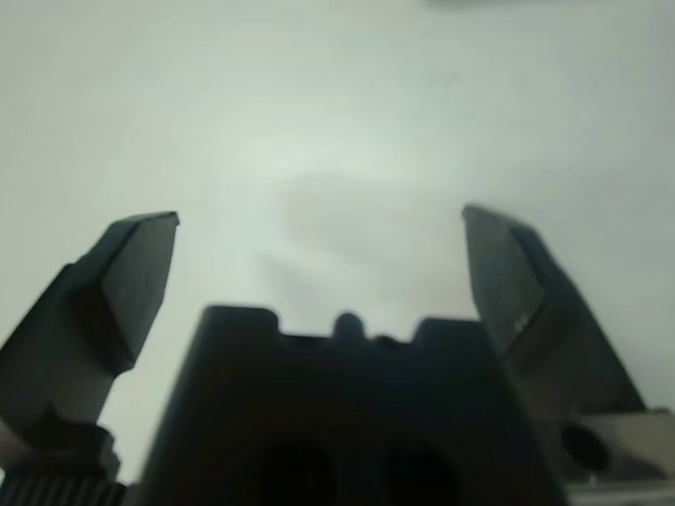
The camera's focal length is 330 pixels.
Depth comparison of the point at (661,164) and the point at (41,116): the farther is the point at (41,116).
Depth comparison of the point at (310,102) and the point at (488,7): the farther is the point at (310,102).
Depth comparison of the point at (17,174) and the point at (334,212): the farther is the point at (17,174).
From the viewpoint of this photo, the point at (385,230) is 127 millimetres away.
Between the point at (385,230) and the point at (310,102), the distance is 65 millimetres.
